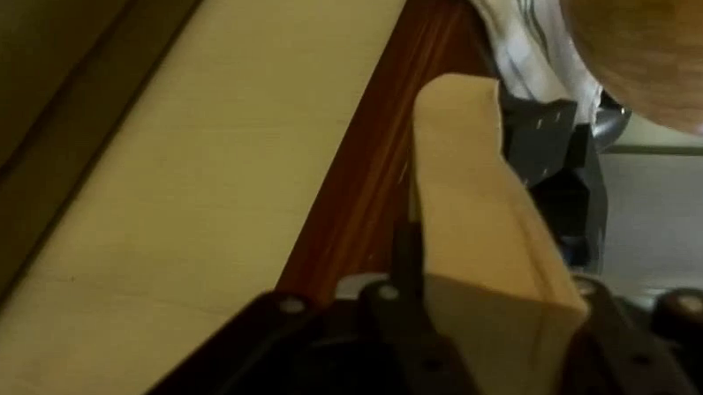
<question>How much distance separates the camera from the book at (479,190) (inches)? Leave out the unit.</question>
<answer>6.5</answer>
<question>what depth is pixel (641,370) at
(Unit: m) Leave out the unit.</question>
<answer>0.097</answer>
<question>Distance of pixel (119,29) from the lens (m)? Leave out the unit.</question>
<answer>0.605</answer>
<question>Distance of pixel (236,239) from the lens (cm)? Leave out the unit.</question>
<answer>46.7</answer>
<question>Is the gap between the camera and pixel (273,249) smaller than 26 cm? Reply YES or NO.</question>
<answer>NO</answer>
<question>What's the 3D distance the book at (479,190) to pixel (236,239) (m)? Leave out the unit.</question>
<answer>0.325</answer>
